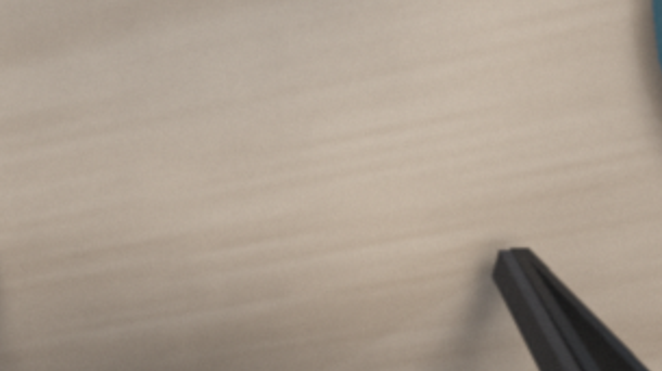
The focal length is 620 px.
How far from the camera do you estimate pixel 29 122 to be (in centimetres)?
8.6

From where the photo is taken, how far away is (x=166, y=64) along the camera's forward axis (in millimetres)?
84

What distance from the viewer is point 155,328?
0.363ft

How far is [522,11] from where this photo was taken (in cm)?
8.6

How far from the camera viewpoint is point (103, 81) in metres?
0.08
